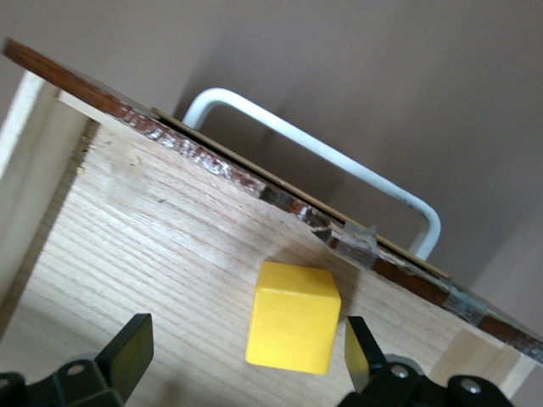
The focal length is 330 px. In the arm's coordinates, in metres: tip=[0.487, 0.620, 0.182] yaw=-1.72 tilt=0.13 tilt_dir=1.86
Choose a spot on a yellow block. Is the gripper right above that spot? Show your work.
Yellow block: pixel (297, 304)
Where the gripper would land: (259, 302)
Error right in the picture ≈ 0.022 m
Error up in the picture ≈ -0.002 m
Picture right, in the arm's axes = (cos(yaw), sin(yaw)) = (cos(-1.72), sin(-1.72)) = (-0.149, -0.989)
Picture up, in the arm's axes = (-sin(yaw), cos(yaw)) = (0.989, -0.149)
Move = error right * picture right + error up * picture up = 0.022 * (-0.149, -0.989) + (-0.002) * (0.989, -0.149) = (-0.005, -0.021) m
Goal = tip + move = (0.487, 0.620) + (-0.005, -0.021) = (0.482, 0.599) m
Length of the move = sqrt((-0.005)^2 + (-0.021)^2) = 0.022 m
Lined up (within 0.02 m)? 0.022 >= 0.02, so no
